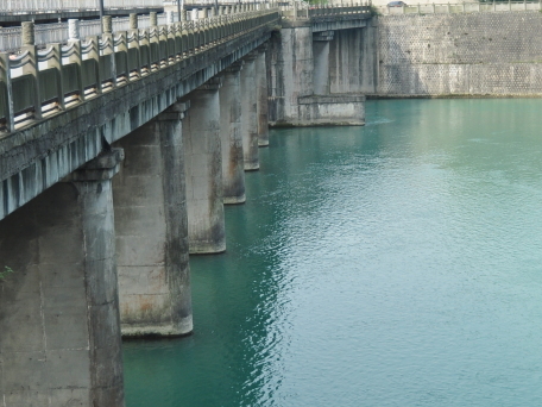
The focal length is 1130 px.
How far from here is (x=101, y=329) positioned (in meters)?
18.7

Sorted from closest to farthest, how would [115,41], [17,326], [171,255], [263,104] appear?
[17,326]
[115,41]
[171,255]
[263,104]

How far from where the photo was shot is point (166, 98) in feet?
87.5

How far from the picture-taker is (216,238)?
3767 cm

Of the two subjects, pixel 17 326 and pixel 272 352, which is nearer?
pixel 17 326

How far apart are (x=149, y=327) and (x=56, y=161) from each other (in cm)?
1143

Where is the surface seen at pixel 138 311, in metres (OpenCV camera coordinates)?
(-3.23, 2.63, 27.80)

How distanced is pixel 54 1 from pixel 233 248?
1796 cm

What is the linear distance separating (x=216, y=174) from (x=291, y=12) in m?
38.8

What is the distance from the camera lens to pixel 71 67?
59.6 ft

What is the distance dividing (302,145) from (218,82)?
91.6 feet

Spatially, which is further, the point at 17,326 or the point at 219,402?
the point at 219,402

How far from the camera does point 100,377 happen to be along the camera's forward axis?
1866cm

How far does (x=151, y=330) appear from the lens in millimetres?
28076

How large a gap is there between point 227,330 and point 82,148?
12.0m

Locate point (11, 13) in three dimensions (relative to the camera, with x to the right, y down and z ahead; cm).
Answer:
(-910, -665, 4028)

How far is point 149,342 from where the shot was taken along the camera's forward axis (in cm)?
2804

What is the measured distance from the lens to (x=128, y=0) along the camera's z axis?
71.4 meters

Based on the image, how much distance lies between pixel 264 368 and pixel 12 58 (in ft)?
43.0

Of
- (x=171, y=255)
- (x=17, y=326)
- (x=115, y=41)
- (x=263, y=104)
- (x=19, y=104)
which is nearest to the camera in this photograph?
(x=19, y=104)

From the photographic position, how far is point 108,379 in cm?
1877

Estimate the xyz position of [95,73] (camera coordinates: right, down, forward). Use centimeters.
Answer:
(-301, -223, 1963)

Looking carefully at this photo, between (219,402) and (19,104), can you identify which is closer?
(19,104)
